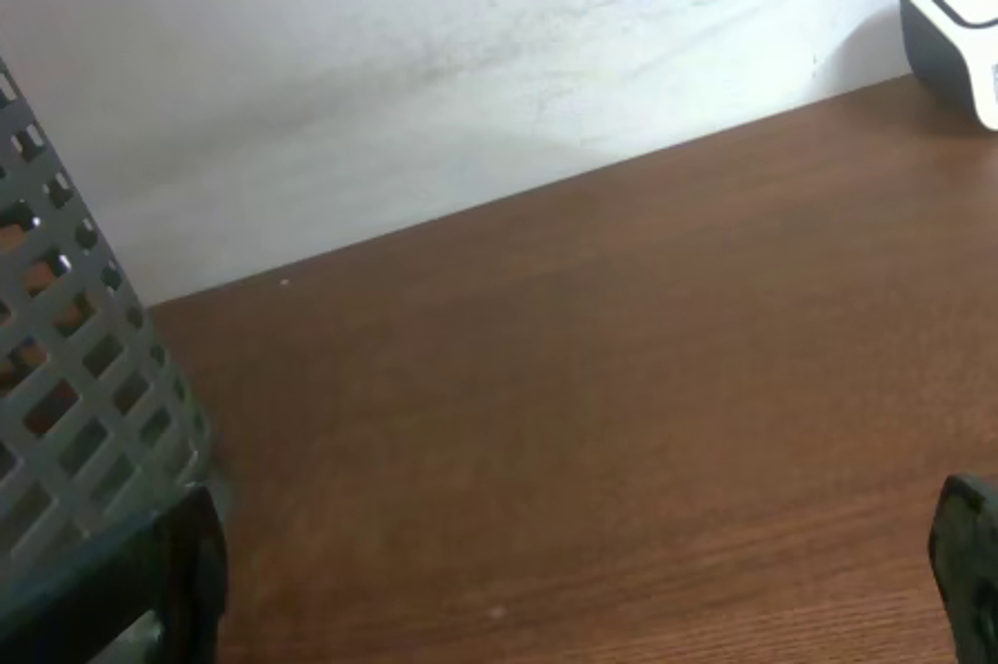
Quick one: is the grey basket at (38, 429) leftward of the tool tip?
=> yes
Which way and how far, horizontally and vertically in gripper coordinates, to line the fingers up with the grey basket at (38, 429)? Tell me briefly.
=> The gripper should go 22.2 centimeters left and 11.6 centimeters down.
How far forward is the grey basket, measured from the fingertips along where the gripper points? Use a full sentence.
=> The along-axis distance from the fingertips to the grey basket works out to 16.1 centimeters.
